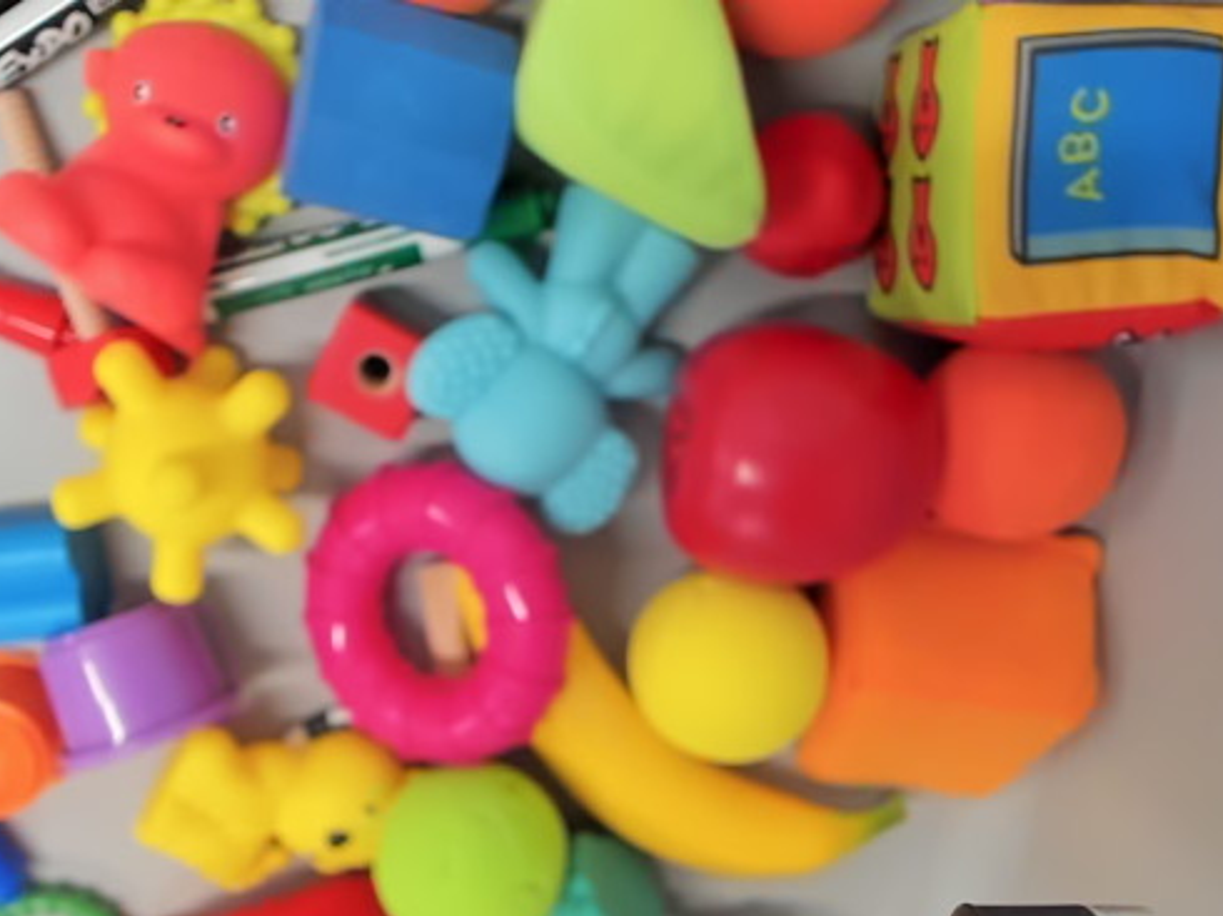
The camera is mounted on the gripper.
Held up as a printed transparency and seen from its reverse side, which side of the orange block seen at [954, 662] would the yellow spiky toy be on, left or right?
Answer:
Right
To crop the soft ABC cube seen at [1079, 160] out of this picture while leaving the red apple in, which edge, right or left, should the crop come from?
Answer:
Right
Which direction, left or right from the camera's perspective, does the yellow spiky toy travel if someone pushes it directly toward the yellow banana?
Answer:
Right
To help a person at the camera spot the soft ABC cube seen at [1079, 160], should I tell them it's right or left of the yellow ball?
Answer:
Right
With y measured upward from the image's bottom edge, which of the yellow spiky toy or the orange block seen at [954, 662] comes first when sorting by y ascending?
Answer:
The orange block
If someone named the wrong side of the yellow ball for the orange block seen at [954, 662] from the camera's view, which side would the error say: left or right?
Answer:
Left
